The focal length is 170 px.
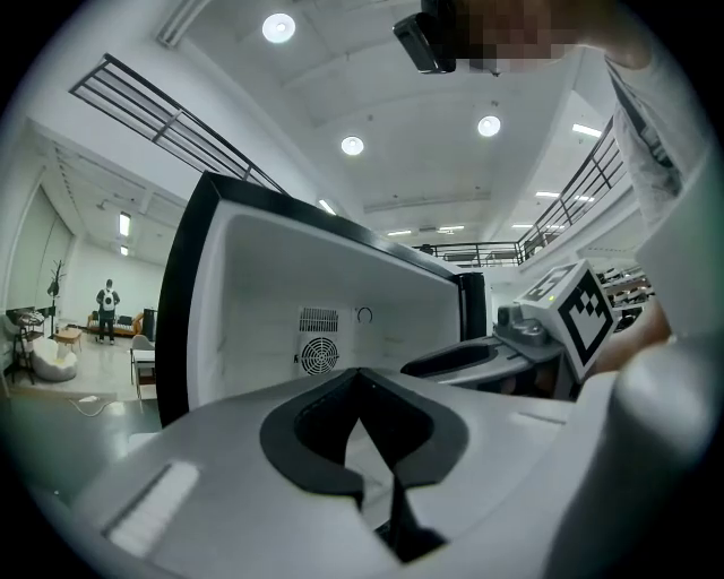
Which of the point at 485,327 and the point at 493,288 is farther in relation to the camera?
the point at 493,288

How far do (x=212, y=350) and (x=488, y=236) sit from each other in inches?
374.68

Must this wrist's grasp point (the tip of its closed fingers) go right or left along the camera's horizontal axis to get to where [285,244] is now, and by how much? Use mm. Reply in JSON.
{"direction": "left", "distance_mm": 75}

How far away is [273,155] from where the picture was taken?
301.3 cm

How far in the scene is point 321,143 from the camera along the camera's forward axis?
4.000m

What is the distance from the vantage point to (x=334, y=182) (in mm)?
5064

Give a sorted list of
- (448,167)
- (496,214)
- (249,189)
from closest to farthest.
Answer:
(249,189)
(448,167)
(496,214)

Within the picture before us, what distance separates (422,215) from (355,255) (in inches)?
319.13

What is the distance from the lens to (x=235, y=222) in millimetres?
108

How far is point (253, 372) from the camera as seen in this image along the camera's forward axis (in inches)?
10.16

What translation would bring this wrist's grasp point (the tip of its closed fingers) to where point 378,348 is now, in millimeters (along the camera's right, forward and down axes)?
(47, 322, 115)

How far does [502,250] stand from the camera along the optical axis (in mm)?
4948

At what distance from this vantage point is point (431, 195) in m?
5.884

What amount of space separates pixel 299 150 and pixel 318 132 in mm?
979

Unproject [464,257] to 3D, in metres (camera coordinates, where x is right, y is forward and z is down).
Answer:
(3.834, 5.493, -1.008)

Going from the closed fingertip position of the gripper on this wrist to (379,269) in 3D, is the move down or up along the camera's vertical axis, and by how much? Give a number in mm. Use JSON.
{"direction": "up", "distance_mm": 74}

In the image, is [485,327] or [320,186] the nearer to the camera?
[485,327]

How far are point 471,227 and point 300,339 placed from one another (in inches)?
379.87

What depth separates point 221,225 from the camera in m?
0.098

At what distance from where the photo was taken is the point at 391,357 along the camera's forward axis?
0.404 m

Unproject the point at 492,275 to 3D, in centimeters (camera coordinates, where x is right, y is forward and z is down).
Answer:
(424.8, 453.7, -31.3)

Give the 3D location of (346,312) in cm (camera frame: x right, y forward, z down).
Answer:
(-2.5, 39.9, 6.5)

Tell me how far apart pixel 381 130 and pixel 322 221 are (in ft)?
18.215

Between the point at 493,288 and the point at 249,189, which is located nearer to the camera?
the point at 249,189

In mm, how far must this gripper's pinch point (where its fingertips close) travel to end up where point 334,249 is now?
109

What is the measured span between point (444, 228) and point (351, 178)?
5145 mm

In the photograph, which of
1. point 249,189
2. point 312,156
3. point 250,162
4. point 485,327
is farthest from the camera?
point 312,156
